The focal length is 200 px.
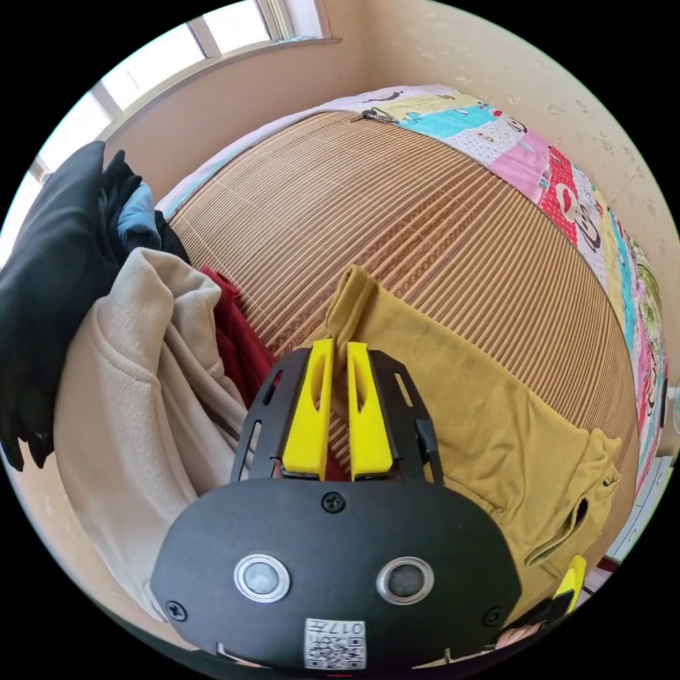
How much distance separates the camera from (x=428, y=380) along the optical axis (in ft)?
0.620

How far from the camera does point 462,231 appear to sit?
0.207 m

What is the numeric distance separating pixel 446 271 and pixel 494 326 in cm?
8.4

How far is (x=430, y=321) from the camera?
0.195 meters

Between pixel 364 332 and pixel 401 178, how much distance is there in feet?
0.792

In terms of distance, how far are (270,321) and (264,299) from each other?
0.027 metres

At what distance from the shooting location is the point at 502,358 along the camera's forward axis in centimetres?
18.3

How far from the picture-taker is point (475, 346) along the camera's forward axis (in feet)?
0.612

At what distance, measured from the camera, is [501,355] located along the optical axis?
7.25 inches

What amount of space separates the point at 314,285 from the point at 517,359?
0.251 metres

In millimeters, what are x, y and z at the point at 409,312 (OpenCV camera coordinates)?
(67, -35, 197)

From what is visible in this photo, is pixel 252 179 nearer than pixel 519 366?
No

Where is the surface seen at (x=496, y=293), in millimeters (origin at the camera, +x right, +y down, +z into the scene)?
(183, -63, 195)

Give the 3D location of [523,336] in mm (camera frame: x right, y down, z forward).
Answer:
(217, -11, 184)

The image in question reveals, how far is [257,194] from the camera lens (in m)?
0.239

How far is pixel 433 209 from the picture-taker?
213 millimetres

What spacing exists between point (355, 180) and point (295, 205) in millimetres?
96

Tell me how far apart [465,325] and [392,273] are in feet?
0.321

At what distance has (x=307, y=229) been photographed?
0.722ft
